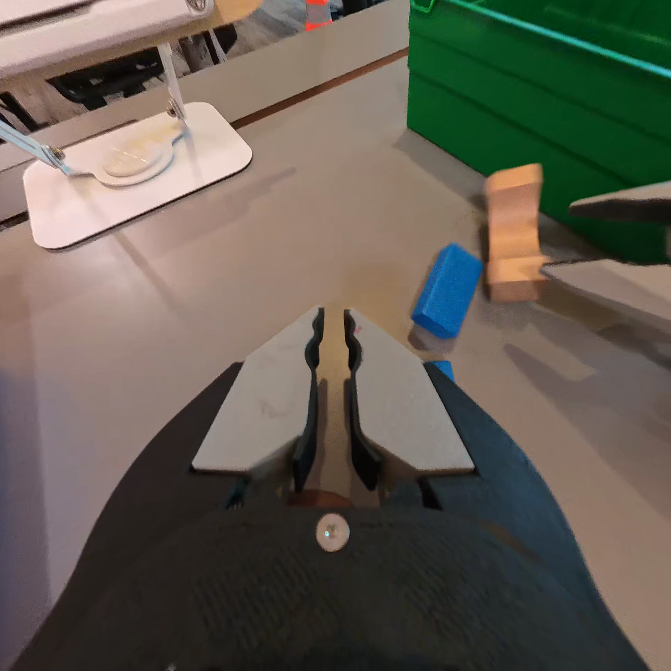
<question>How far away does the point at (640, 311) sit from the point where this was shot?</question>
<answer>0.124 m</answer>
<question>depth of the wooden arch block at pixel (512, 232)</question>
<answer>0.204 m</answer>
<question>Estimate the camera's range to the point at (237, 200).</question>
<answer>0.278 m</answer>
<question>If I'm looking through this camera, how far away is the point at (466, 83)?</question>
<answer>0.230 m</answer>
<question>What's the range from the camera to the point at (306, 167)?</question>
<answer>0.294 m</answer>
<question>depth of the point at (506, 138)</question>
<answer>0.230 m</answer>
<question>Range to the point at (280, 370)?</question>
<answer>0.091 m</answer>
